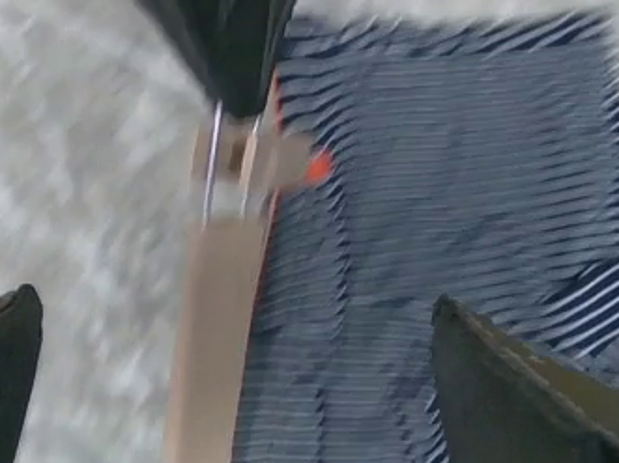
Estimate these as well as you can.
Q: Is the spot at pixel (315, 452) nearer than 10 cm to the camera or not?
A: no
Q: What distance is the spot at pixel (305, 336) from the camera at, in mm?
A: 359 mm
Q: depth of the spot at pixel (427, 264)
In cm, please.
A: 36.6 cm
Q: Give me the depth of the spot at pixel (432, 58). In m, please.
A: 0.388 m
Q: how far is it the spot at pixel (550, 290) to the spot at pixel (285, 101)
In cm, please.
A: 16.3 cm
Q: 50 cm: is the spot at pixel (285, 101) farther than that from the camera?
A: no
